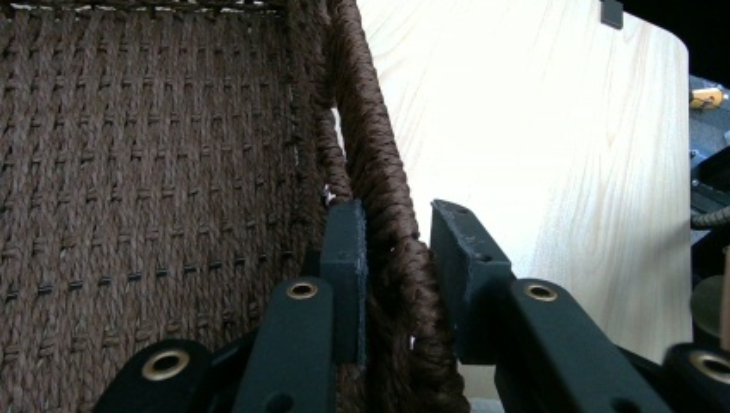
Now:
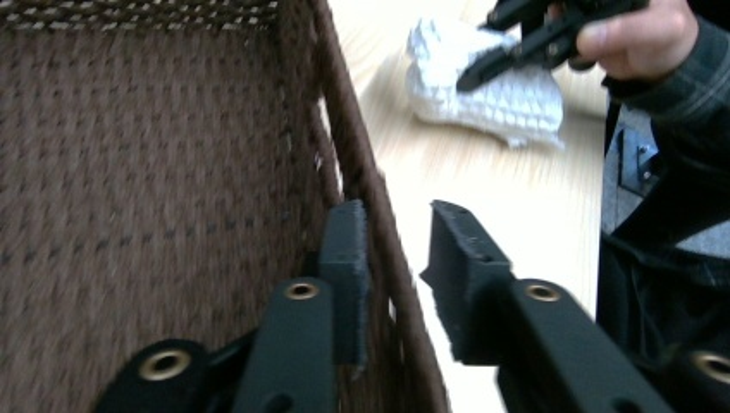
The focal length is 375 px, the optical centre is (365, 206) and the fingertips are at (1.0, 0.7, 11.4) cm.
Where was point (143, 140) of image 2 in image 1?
[112, 151]
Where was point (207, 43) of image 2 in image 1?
[201, 30]
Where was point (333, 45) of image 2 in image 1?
[352, 28]
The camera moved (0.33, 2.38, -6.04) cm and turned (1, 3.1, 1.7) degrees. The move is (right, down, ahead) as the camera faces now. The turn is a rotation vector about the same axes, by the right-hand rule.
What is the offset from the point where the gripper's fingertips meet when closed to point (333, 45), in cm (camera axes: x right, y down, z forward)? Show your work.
Same point in image 1: (352, 28)
Lens distortion: small
With the camera's turn undone = (352, 28) rotated by (-1, -3.1, -1.7) degrees = (327, 36)
Disparity in y = 36 - 45 = -9 px, too small to triangulate
Depth by eye ≈ 17.2 cm
Right of the camera = (x - centre x) · depth / focal length = (333 - 365) · 17.2 / 375 = -1.5 cm
Down from the camera = (y - centre y) · depth / focal length = (45 - 206) · 17.2 / 375 = -7.4 cm
Offset = (right, down, depth) - fingertips = (-1.5, -7.4, 17.2) - (1.0, 0.7, 11.4) = (-2.5, -8.1, 5.8) cm
Would the fingertips close on that exact spot? no
